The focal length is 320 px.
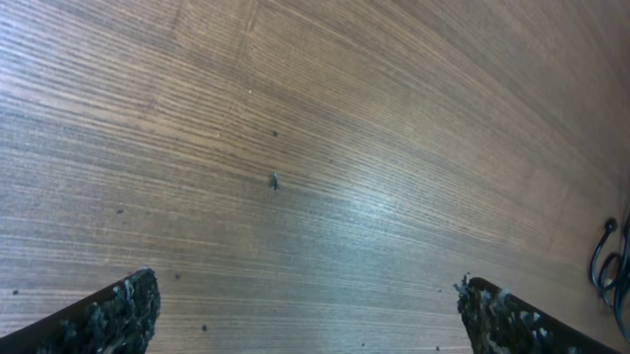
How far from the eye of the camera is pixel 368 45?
0.231 m

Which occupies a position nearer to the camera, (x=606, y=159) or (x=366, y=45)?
(x=366, y=45)

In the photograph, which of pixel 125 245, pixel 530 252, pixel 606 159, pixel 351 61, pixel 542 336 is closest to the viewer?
pixel 542 336

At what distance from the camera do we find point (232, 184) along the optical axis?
0.197 meters

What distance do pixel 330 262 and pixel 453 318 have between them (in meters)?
0.177

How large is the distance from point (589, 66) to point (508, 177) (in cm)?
19.8

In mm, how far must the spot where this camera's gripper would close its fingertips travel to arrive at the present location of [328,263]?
149

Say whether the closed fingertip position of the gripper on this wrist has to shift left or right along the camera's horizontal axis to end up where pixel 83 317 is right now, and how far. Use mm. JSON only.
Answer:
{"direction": "left", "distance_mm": 47}

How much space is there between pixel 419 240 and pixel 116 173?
239 mm

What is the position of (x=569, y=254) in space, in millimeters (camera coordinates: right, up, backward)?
(353, -106, -439)

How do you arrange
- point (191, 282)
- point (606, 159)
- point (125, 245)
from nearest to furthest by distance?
point (125, 245) → point (191, 282) → point (606, 159)

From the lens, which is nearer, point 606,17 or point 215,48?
point 215,48

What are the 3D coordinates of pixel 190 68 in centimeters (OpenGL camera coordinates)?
(-7.0, 6.1, -17.7)

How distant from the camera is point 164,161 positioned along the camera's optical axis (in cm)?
17.7

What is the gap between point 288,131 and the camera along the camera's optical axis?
21.0 cm

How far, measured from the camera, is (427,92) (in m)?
0.266

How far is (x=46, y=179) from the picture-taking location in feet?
0.501

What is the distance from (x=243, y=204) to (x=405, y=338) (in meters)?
0.208

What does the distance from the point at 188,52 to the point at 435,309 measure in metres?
0.305

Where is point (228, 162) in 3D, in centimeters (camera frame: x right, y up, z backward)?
(-5.3, 0.9, -19.4)

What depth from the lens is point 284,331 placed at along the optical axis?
23.0cm

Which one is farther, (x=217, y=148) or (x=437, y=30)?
(x=437, y=30)

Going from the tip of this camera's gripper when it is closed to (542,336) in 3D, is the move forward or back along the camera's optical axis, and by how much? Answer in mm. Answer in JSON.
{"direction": "back", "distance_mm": 31}

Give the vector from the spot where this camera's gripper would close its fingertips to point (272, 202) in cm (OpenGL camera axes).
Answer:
(-2.8, 1.8, -11.6)

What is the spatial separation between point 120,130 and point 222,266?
3.89 inches

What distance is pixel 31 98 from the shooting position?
0.146m

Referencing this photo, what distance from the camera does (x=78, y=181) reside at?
0.159 metres
